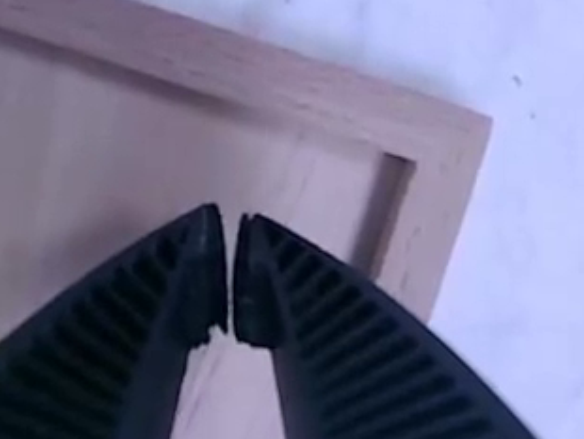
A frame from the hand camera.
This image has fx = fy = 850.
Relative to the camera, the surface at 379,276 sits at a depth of 14 cm.
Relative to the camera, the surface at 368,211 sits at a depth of 14 cm.
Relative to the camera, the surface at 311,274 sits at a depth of 11 cm.
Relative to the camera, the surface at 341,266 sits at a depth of 12 cm.
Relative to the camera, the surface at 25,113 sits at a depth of 13 cm.
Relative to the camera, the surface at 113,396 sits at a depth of 9 cm.
